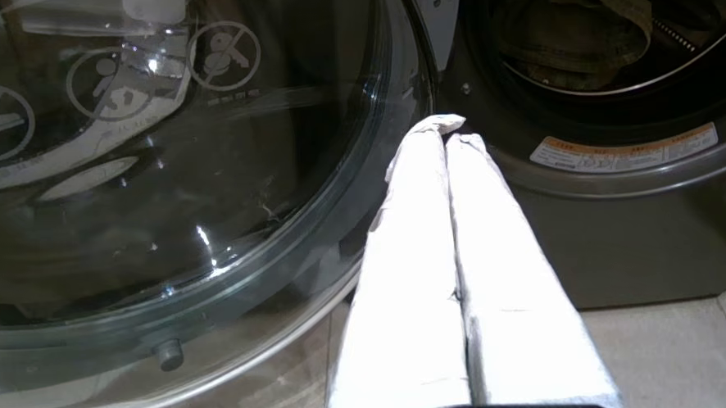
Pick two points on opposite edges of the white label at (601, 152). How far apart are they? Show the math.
Real size ≈ 23.9 cm
Edges: (530, 159), (717, 143)
Apparent size = √((717 − 530)² + (159 − 143)²) = 188 px
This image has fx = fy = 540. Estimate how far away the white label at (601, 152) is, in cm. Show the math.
Distance from the camera = focal length × real size ÷ apparent size = 540 × 23.9 ÷ 188 = 68.6 cm
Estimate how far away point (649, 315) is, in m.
0.91
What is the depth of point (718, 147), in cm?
68.5
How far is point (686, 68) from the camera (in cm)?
73.1
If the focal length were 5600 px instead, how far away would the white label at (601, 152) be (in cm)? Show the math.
Distance from the camera = focal length × real size ÷ apparent size = 5600 × 23.9 ÷ 188 = 711.9 cm
